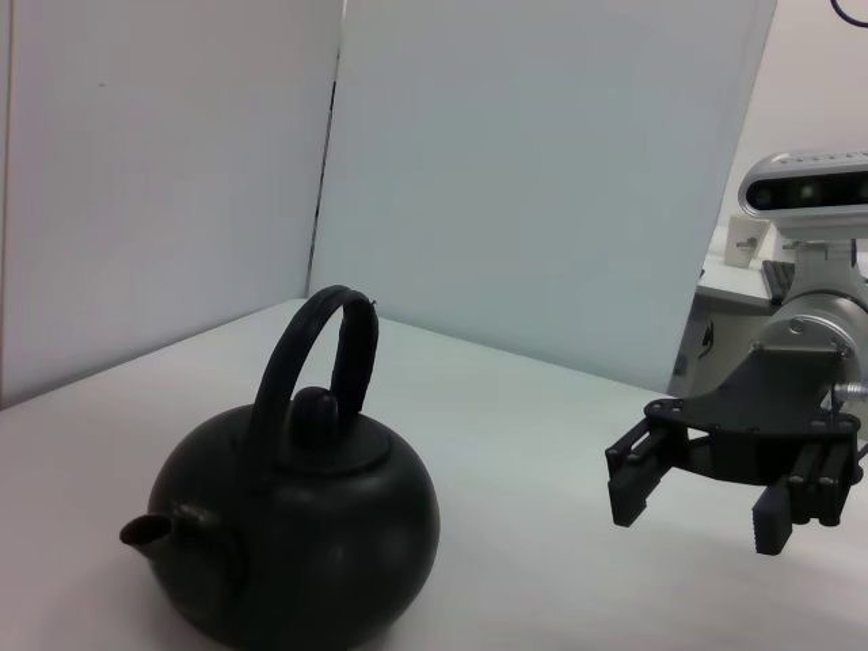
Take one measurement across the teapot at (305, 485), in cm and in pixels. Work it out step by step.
Real span ≈ 12.1 cm
Endpoints: (225, 413), (421, 588)
Span in pixels = √((421 - 225)² + (588 - 413)²) = 263 px
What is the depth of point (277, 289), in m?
0.859
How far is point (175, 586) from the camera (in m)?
0.310
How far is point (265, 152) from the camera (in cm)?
76.3
